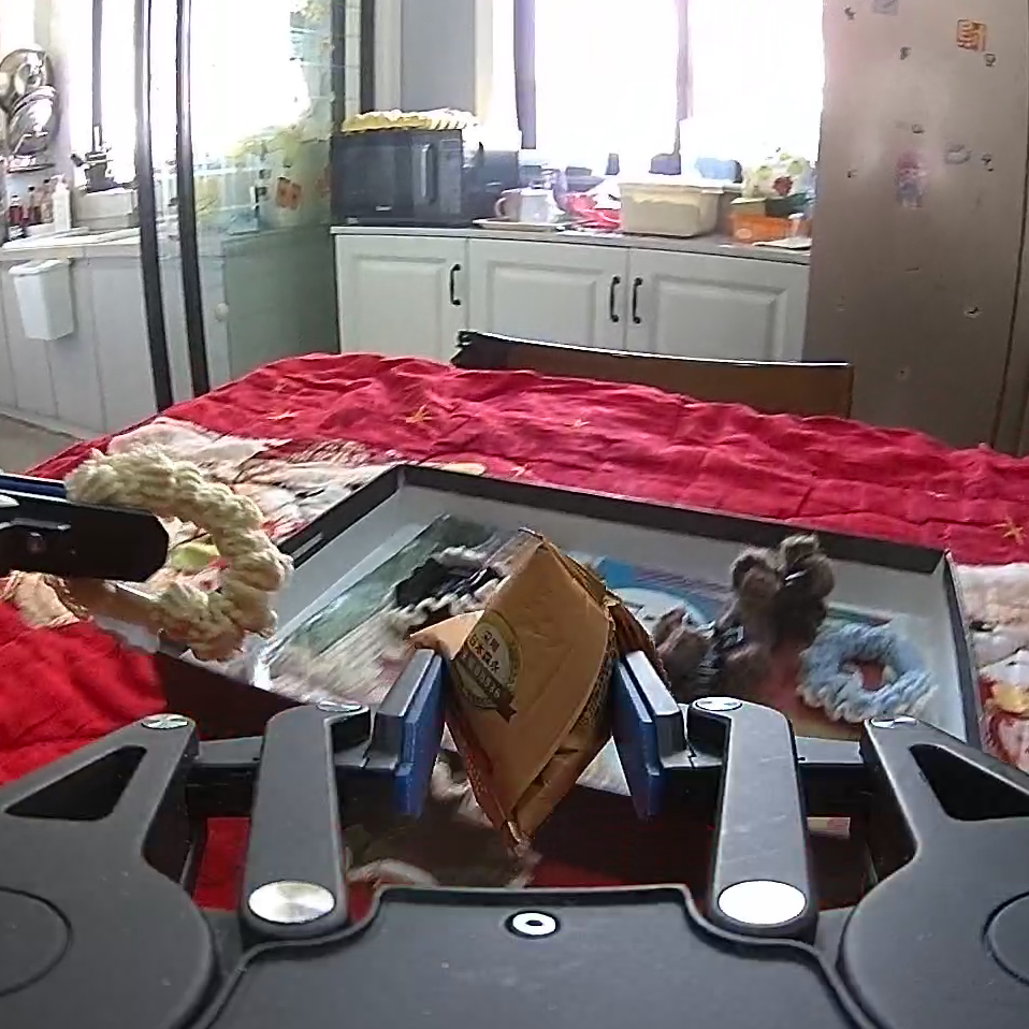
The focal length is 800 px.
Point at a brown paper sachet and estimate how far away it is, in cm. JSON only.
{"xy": [532, 664], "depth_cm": 13.2}
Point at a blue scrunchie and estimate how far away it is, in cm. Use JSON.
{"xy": [836, 689], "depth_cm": 30.8}
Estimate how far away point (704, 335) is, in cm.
185.9
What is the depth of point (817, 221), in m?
1.335
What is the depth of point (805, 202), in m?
1.805
